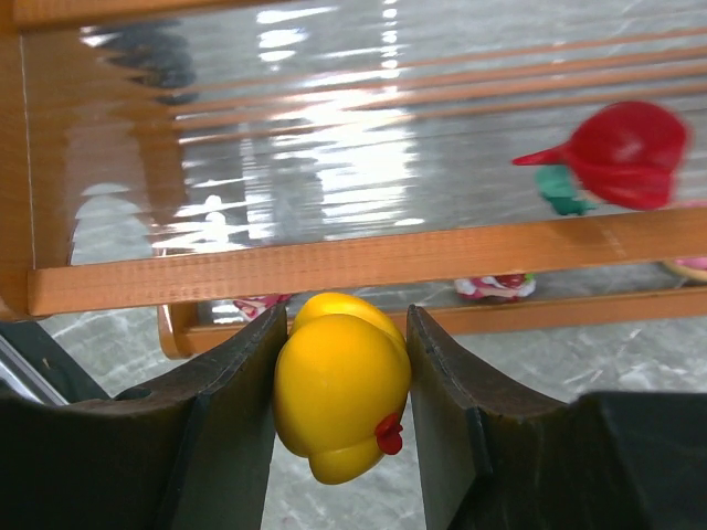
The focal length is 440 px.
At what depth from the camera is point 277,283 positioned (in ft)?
0.578

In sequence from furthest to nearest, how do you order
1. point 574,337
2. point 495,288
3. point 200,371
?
point 574,337 → point 495,288 → point 200,371

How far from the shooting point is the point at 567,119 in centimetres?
32.1

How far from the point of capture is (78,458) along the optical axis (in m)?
0.045

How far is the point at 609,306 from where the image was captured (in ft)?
0.972

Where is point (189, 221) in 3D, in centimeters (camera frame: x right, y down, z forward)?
(-13.4, -3.2, 33.5)

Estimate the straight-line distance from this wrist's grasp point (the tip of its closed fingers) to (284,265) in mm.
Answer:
42

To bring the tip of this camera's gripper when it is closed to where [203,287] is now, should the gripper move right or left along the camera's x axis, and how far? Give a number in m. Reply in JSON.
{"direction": "left", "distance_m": 0.060}

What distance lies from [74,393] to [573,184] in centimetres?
38.8

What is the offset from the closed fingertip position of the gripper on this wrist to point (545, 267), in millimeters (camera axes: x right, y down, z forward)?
(77, -16, 20)

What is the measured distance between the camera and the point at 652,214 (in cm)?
16.7

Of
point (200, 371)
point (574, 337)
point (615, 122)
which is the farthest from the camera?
point (574, 337)

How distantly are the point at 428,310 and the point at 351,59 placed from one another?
201mm

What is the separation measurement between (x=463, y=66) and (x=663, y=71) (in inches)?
5.79

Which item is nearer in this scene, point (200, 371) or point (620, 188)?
point (200, 371)

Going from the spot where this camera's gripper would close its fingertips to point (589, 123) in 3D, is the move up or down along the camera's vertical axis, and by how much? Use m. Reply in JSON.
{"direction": "up", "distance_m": 0.064}

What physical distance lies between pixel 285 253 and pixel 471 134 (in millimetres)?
209

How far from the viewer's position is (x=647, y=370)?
12.39 inches

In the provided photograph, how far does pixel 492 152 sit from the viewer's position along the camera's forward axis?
325 mm

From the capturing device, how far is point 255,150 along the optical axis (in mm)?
337

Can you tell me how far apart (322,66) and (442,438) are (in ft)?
1.043

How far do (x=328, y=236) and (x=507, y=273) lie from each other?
7.20 inches

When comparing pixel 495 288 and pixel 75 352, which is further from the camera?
pixel 75 352

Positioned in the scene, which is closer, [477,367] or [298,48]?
[477,367]

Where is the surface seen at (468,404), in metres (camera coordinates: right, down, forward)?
(0.016, 0.022, 0.066)

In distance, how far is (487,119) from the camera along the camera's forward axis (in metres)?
0.324

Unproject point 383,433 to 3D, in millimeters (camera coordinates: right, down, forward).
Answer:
(6, 46, 116)
